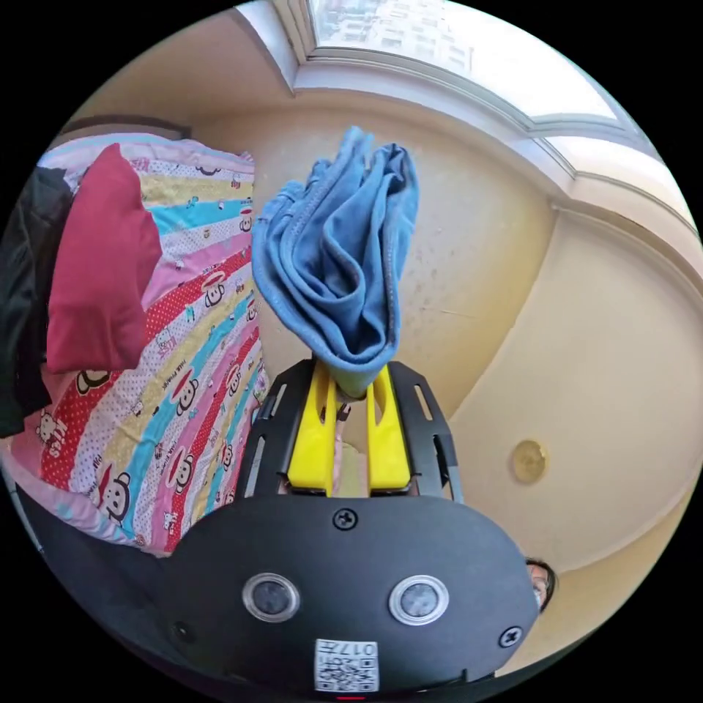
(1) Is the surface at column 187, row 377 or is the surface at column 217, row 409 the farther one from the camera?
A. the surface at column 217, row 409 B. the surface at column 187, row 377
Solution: A
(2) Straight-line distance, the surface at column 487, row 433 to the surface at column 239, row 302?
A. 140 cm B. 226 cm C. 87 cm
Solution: B
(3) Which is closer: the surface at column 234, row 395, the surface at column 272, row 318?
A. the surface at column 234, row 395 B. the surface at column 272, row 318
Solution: A
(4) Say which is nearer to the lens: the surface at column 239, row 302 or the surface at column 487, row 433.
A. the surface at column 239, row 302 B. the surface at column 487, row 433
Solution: A
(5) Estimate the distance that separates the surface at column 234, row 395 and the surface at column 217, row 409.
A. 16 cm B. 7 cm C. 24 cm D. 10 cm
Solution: C
